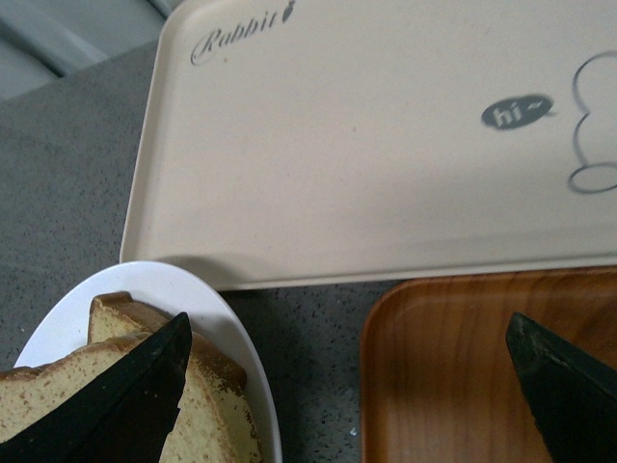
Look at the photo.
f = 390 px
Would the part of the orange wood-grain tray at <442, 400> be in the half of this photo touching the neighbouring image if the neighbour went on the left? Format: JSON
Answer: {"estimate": "no"}
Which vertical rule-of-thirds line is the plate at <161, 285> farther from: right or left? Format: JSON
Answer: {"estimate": "right"}
